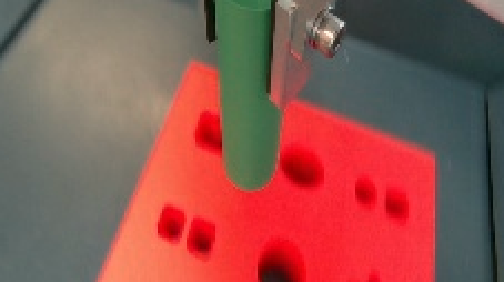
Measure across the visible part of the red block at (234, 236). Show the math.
Real span ≈ 24.1 cm
Edge pixels: (118, 236), (434, 236)
Span in pixels = 434 - 118 = 316 px
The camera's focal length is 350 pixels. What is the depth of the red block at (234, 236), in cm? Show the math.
Depth = focal length * real span / span in pixels = 350 * 24.1 / 316 = 26.7 cm
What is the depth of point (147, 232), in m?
0.26
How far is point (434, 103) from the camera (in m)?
0.39
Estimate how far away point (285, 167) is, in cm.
30.8
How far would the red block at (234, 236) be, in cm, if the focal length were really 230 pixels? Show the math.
Depth = focal length * real span / span in pixels = 230 * 24.1 / 316 = 17.5 cm
